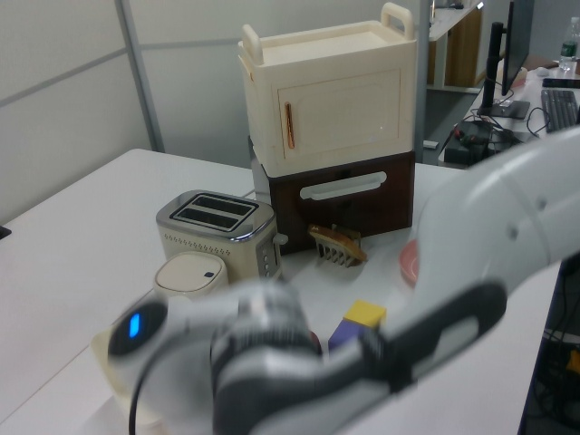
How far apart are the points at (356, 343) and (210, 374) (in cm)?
15.2
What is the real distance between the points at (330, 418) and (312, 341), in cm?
7.8
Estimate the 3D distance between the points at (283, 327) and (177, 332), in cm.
9.1
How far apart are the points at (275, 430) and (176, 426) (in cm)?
15.1
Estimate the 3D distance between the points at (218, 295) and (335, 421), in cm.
15.3
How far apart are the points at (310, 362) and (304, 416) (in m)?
0.042
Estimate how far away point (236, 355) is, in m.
0.452
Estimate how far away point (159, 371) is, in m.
0.468
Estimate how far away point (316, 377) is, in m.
0.420
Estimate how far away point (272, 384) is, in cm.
41.6
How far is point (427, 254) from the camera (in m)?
0.456
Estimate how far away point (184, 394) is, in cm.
48.7
